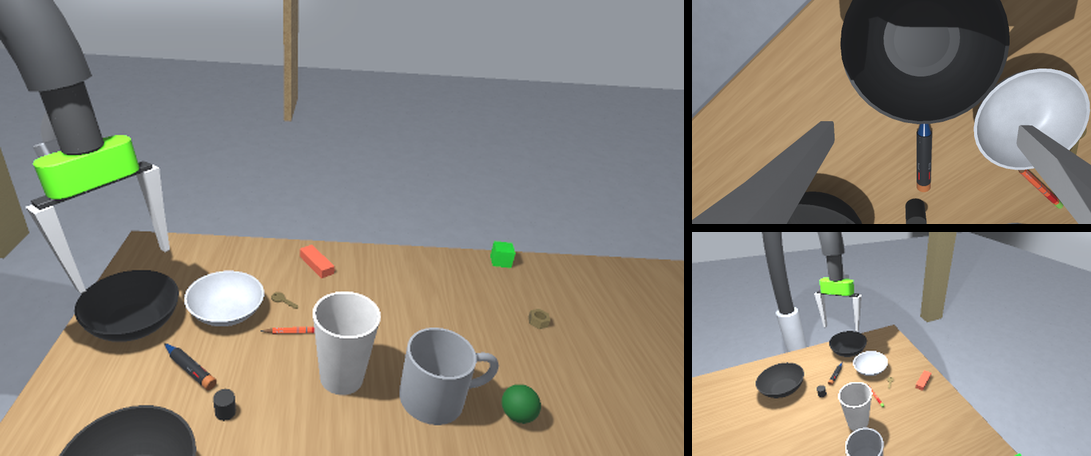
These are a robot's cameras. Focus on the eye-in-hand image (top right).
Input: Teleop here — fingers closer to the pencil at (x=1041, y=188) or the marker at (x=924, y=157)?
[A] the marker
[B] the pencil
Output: [A]
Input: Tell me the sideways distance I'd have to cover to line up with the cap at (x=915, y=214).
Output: Left by 0.3 cm.
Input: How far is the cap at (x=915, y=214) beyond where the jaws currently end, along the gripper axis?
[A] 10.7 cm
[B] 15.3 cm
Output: [A]
